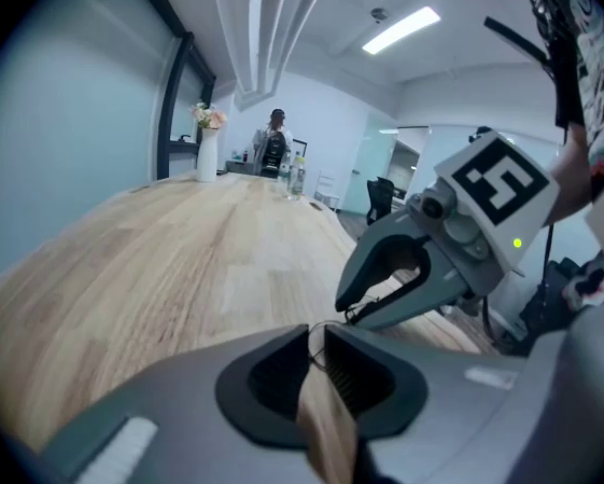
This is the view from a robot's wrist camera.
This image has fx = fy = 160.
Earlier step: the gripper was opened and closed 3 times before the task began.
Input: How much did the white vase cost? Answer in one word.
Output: Unknown
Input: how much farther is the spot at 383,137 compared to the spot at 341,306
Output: 119.3 inches
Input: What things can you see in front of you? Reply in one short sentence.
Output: I can see a wooden table, a white vase of flowers, clear bottles, chairs, people and another gripper with a black-and-white marker.
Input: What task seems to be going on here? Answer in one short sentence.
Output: Two grippers seem to be handling a thin, dark, wire-like item together at the wooden table.
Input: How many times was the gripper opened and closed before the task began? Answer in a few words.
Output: 3 times
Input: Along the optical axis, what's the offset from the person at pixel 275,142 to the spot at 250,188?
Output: -40.7 inches
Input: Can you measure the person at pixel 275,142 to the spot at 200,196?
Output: 64.3 inches
